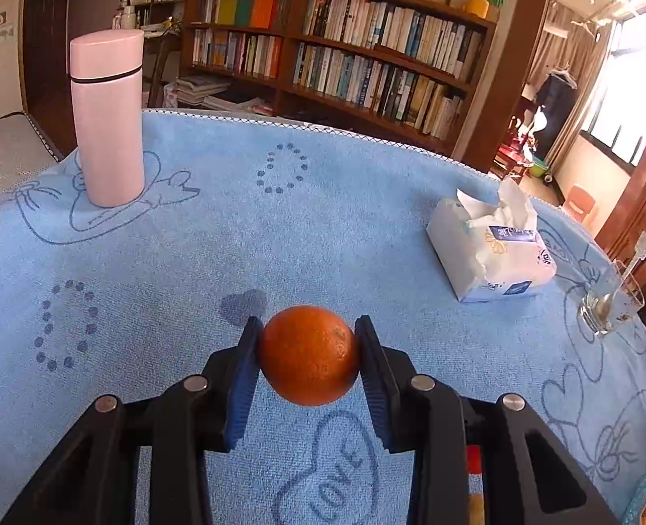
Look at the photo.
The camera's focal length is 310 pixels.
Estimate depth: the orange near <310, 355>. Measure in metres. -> approximately 0.101 m
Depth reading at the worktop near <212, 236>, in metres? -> approximately 0.237 m
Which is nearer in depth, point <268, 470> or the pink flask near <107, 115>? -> point <268, 470>
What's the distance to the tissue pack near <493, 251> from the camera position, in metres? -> approximately 0.232 m
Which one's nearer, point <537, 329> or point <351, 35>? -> point <537, 329>
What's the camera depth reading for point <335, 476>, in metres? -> approximately 0.142 m
